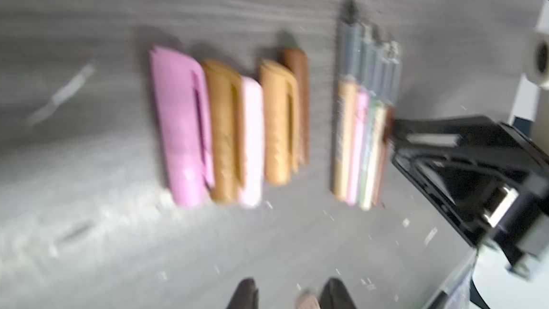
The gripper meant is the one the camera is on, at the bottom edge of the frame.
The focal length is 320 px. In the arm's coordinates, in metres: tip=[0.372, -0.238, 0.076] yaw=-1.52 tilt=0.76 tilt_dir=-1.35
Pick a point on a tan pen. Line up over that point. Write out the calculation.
Tan pen: pixel (224, 80)
Where the gripper would land: (179, 201)
Gap right in the image ≈ 0.018 m
Gap up in the image ≈ 0.049 m
Image right, in the arm's axes = (cos(yaw), sin(yaw)) = (cos(-1.52), sin(-1.52)) = (0.051, -0.999)
Image up, in the arm's axes = (-sin(yaw), cos(yaw)) = (0.999, 0.051)
Move = gap right * image right + gap up * image up = 0.018 * (0.051, -0.999) + 0.049 * (0.999, 0.051) = (0.050, -0.015) m
Goal = tip + move = (0.372, -0.238) + (0.050, -0.015) = (0.422, -0.253) m
Distance to move = sqrt(0.050^2 + (-0.015)^2) = 0.052 m
Lined up before the move (within 0.02 m)? 0.052 >= 0.02, so no
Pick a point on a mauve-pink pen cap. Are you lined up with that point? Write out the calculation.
Mauve-pink pen cap: pixel (179, 83)
Where the gripper would land: (179, 201)
Gap right in the image ≈ -0.001 m
Gap up in the image ≈ 0.052 m
Image right, in the arm's axes = (cos(yaw), sin(yaw)) = (cos(-1.52), sin(-1.52)) = (0.051, -0.999)
Image up, in the arm's axes = (-sin(yaw), cos(yaw)) = (0.999, 0.051)
Move = gap right * image right + gap up * image up = -0.001 * (0.051, -0.999) + 0.052 * (0.999, 0.051) = (0.052, 0.004) m
Goal = tip + move = (0.372, -0.238) + (0.052, 0.004) = (0.424, -0.234) m
Distance to move = sqrt(0.052^2 + 0.004^2) = 0.052 m
Lined up (within 0.02 m)? 0.052 >= 0.02, so no
